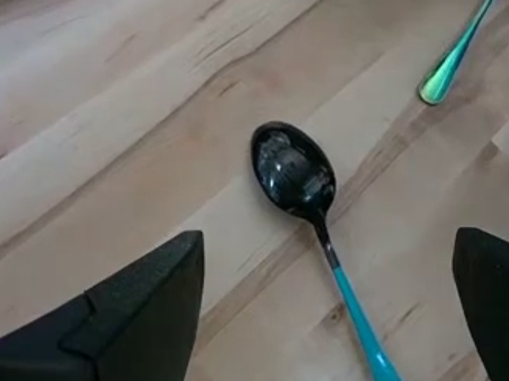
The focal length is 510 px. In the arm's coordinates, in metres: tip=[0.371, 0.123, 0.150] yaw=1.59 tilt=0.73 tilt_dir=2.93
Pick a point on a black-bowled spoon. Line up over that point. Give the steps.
Black-bowled spoon: at (319, 227)
Spot straight below the gripper: (243, 309)
Gap right in the picture ≈ 0.038 m
Gap up in the picture ≈ 0.041 m
Picture right, in the arm's axes = (cos(yaw), sin(yaw)) = (cos(1.59), sin(1.59)) = (-0.019, 1.000)
Picture up, in the arm's axes = (-sin(yaw), cos(yaw)) = (-1.000, -0.019)
Move = gap right × picture right + gap up × picture up = 0.038 × (-0.019, 1.000) + 0.041 × (-1.000, -0.019) = (-0.042, 0.037) m
Goal = tip + move = (0.371, 0.123) + (-0.042, 0.037) = (0.329, 0.160) m
Length of the move = √((-0.042)² + 0.037²) = 0.056 m
Lined up before the move (within 0.02 m)? 0.056 ≥ 0.02, so no
